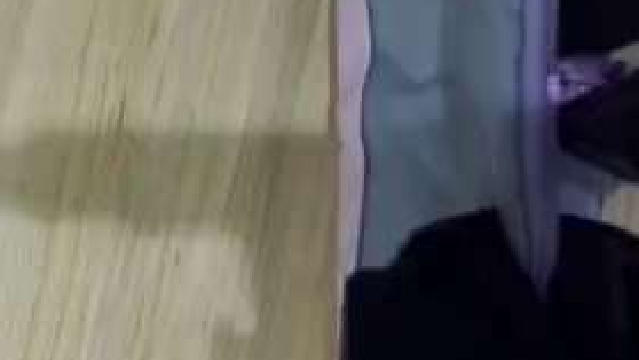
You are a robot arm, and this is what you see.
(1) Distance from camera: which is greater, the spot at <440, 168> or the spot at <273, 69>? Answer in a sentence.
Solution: Of the spot at <440, 168> and the spot at <273, 69>, the more distant from the viewpoint is the spot at <273, 69>.
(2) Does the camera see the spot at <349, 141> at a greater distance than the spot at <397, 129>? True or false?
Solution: true
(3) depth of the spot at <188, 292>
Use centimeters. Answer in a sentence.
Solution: The spot at <188, 292> has a depth from the camera of 27.2 cm.
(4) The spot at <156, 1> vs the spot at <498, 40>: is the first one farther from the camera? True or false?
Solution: true
